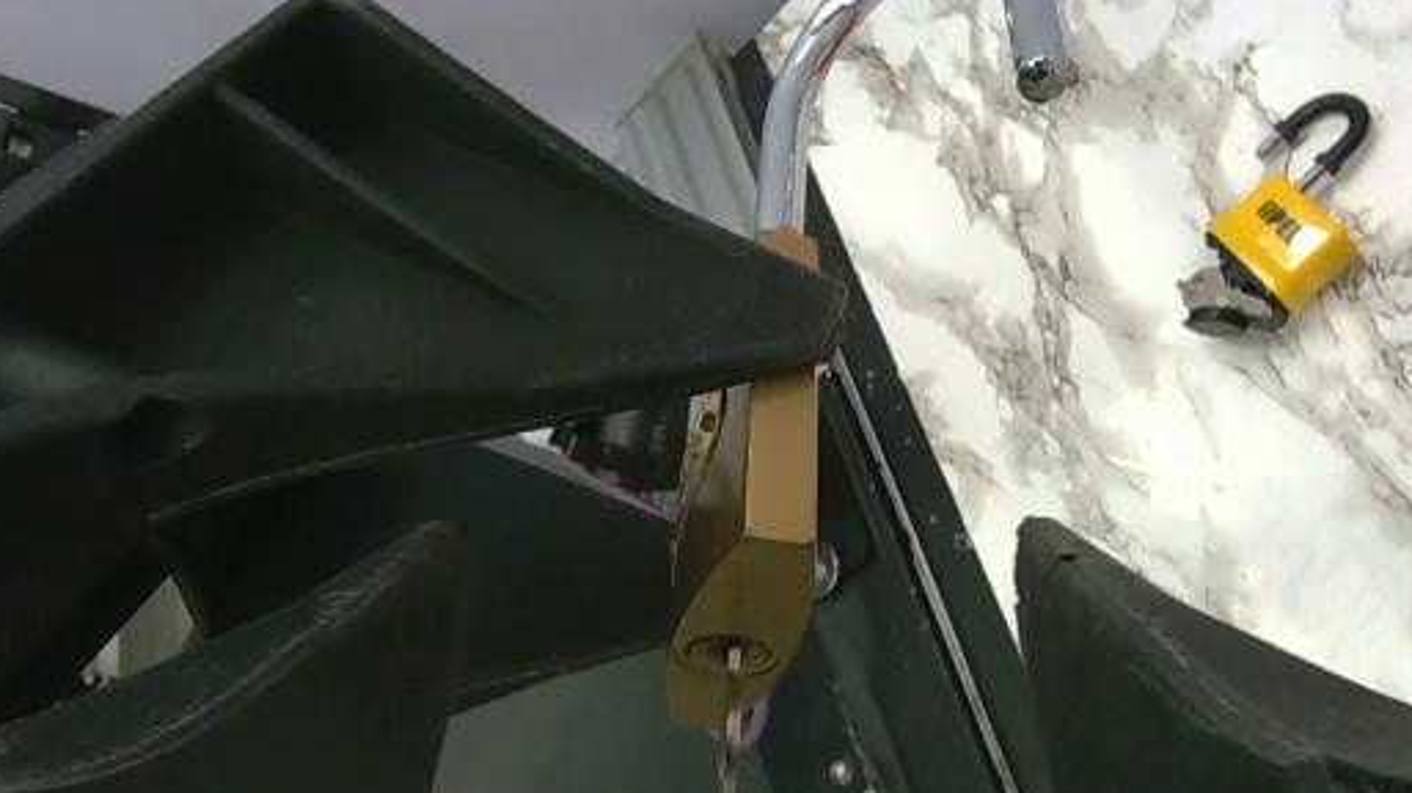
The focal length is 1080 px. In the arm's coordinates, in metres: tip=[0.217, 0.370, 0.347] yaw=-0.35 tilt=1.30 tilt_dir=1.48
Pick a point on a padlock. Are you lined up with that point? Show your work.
Padlock: pixel (772, 472)
Spot straight below the gripper: (739, 536)
Error right in the picture ~ 0.018 m
Error up in the picture ~ 0.003 m
Picture right, in the arm's axes = (cos(yaw), sin(yaw)) = (cos(-0.35), sin(-0.35)) = (0.939, -0.343)
Picture up, in the arm's axes = (-sin(yaw), cos(yaw)) = (0.343, 0.939)
Move = error right * picture right + error up * picture up = 0.018 * (0.939, -0.343) + 0.003 * (0.343, 0.939) = (0.018, -0.003) m
New position = tip + move = (0.217, 0.370) + (0.018, -0.003) = (0.235, 0.367) m
Distance to move = sqrt(0.018**2 + (-0.003)**2) = 0.018 m
Lined up (within 0.02 m)? 0.018 < 0.02, so yes
